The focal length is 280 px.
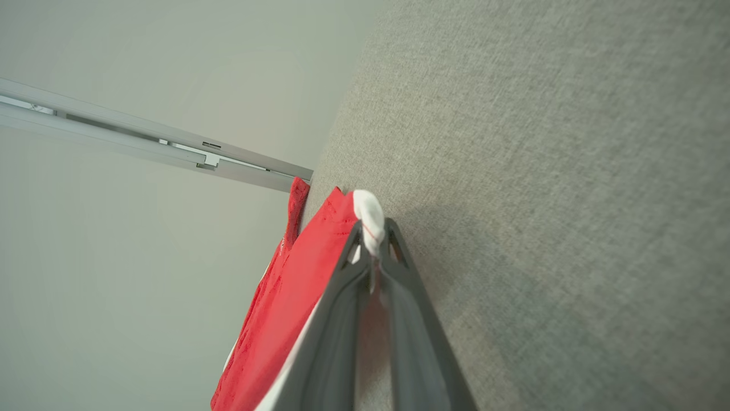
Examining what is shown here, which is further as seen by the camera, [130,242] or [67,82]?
[130,242]

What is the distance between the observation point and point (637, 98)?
68 millimetres

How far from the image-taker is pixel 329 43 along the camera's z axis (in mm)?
570

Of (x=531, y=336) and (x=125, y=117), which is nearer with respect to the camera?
(x=531, y=336)

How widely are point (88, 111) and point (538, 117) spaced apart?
0.67 metres

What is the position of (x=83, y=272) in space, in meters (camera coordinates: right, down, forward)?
(-0.594, 0.143, 0.568)

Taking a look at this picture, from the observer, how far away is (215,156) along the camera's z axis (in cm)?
58.1

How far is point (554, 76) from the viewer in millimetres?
87

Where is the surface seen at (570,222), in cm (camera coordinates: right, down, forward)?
(5.7, 0.5, 7.7)

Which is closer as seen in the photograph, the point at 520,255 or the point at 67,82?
the point at 520,255

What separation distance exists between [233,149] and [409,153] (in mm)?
547

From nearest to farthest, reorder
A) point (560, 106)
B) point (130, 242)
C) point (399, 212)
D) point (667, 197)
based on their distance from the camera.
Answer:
point (667, 197) < point (560, 106) < point (399, 212) < point (130, 242)

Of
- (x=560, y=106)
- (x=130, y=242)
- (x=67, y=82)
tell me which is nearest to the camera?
(x=560, y=106)

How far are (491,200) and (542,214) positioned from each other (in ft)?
0.06

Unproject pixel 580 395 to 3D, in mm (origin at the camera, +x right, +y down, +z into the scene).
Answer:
(54, 48, 68)

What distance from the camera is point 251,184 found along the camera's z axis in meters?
0.63

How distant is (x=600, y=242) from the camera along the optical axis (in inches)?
2.77

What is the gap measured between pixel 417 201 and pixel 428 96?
2.12 inches

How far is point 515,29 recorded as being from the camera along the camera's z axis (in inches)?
4.08

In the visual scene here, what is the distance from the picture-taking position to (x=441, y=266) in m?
0.11

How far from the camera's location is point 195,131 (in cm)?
55.0

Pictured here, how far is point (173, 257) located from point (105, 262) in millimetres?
127

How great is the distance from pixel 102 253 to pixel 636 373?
2.611 feet
